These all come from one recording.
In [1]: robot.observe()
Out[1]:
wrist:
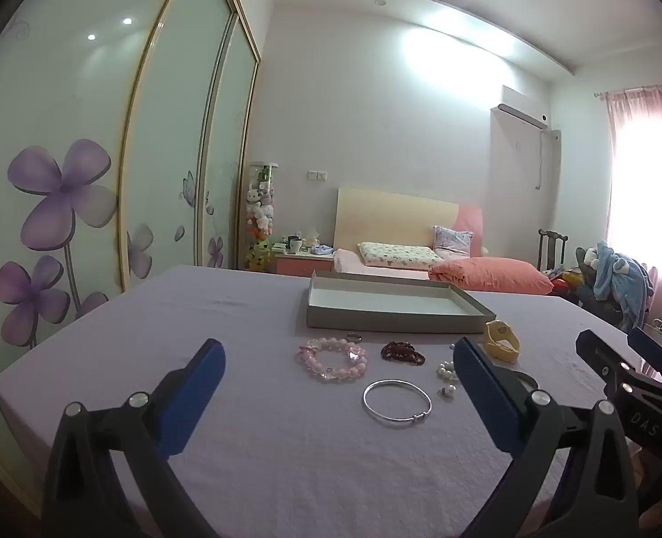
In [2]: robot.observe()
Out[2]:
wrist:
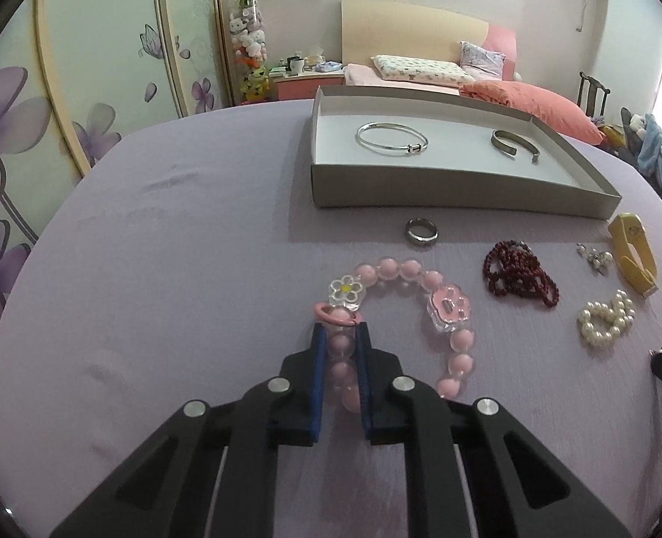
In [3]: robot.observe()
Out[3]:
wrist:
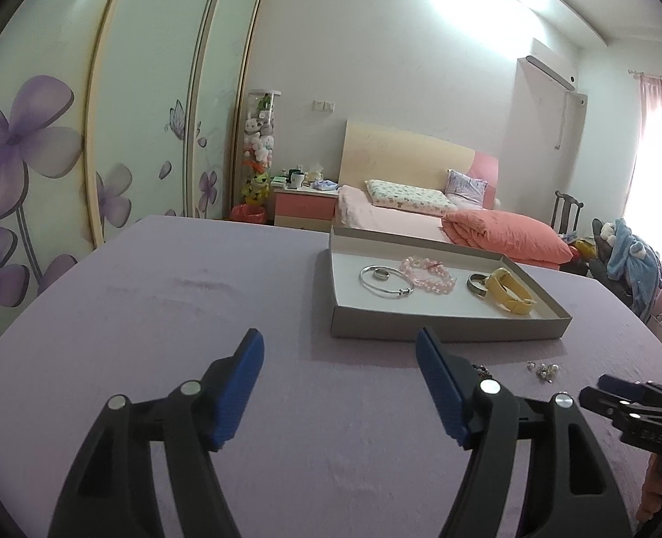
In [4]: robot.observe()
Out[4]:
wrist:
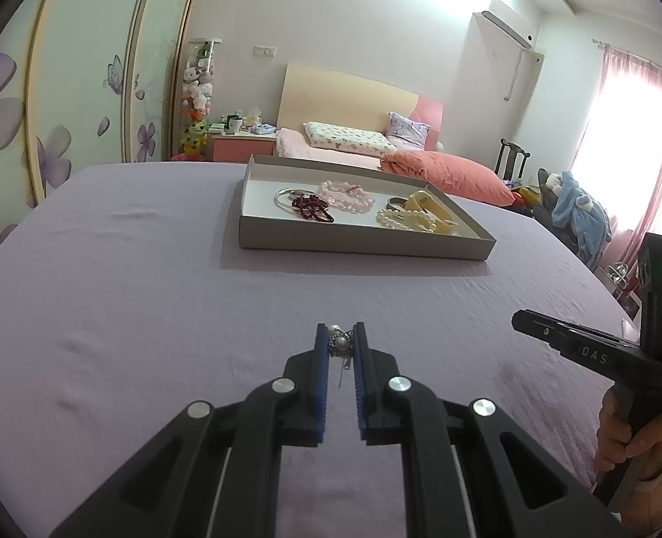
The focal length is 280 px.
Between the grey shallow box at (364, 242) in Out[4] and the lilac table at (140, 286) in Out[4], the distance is 8.6 inches.
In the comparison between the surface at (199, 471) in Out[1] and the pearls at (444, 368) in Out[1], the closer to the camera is the surface at (199, 471) in Out[1].
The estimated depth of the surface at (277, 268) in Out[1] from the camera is 86.4 inches.
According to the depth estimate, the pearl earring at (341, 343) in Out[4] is 4.8 inches from the camera.
